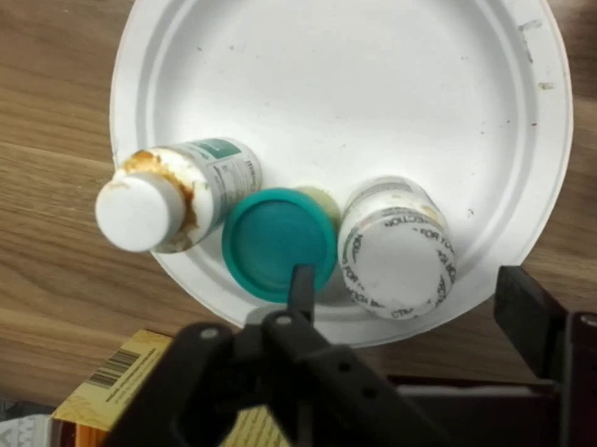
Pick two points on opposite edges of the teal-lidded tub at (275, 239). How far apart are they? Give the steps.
True size ≈ 5.1 cm
Opposite edges: (225, 262), (334, 226)
Size in pixels = √((334 - 225)² + (262 - 226)²) = 115 px
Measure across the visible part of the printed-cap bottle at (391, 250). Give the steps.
True size ≈ 3.9 cm
Opposite edges: (339, 266), (447, 234)
Size in pixels = √((447 - 339)² + (266 - 234)²) = 113 px
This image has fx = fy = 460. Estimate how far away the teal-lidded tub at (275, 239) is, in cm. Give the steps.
Distance from the camera = focal length · true size / size in pixels = 460 · 5.1 / 115 = 20.4 cm
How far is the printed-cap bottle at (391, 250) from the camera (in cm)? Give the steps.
Distance from the camera = focal length · true size / size in pixels = 460 · 3.9 / 113 = 15.9 cm
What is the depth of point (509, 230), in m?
0.219
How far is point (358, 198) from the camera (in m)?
0.201
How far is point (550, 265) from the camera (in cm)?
23.8
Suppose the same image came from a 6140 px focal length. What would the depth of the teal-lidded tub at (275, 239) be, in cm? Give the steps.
Distance from the camera = focal length · true size / size in pixels = 6140 · 5.1 / 115 = 272.3 cm
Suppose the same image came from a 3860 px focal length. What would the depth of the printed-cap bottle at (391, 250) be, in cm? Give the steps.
Distance from the camera = focal length · true size / size in pixels = 3860 · 3.9 / 113 = 133.2 cm
